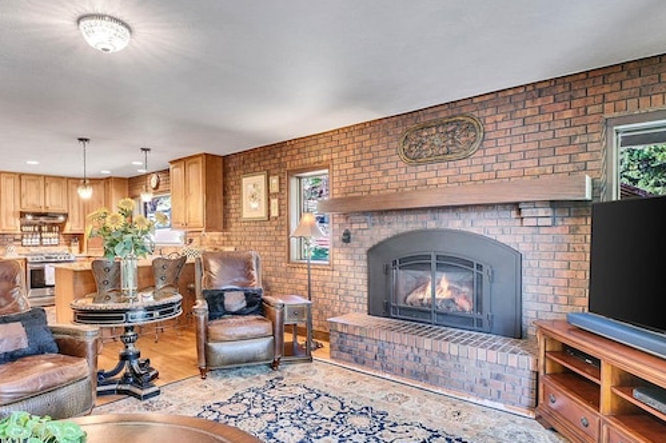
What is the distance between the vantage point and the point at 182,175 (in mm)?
5959

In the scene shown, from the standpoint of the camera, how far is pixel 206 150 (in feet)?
18.0

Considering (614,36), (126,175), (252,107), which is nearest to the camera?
(614,36)

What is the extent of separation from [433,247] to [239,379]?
2.11 meters

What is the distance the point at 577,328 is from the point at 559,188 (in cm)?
96

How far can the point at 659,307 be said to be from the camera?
2017mm

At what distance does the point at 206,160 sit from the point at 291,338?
110 inches

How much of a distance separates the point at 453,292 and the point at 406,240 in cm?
66

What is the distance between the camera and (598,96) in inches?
114

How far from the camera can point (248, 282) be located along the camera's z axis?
160 inches

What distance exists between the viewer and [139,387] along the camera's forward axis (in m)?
3.09

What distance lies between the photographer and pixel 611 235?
7.76ft

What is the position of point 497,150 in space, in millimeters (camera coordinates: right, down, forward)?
(1385, -599, 3349)

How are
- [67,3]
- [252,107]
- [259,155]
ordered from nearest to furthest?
[67,3] → [252,107] → [259,155]

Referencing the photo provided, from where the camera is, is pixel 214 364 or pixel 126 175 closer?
pixel 214 364

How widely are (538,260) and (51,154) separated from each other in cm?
627

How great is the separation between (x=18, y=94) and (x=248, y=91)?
1878 mm

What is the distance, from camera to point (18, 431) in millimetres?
972

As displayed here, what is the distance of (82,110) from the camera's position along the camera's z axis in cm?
368

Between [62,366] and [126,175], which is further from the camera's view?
[126,175]

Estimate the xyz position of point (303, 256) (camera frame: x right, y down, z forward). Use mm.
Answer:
(-379, 460, 5048)

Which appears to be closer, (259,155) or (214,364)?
(214,364)

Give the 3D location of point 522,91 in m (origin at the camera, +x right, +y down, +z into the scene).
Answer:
(1.53, -1.05, 3.22)
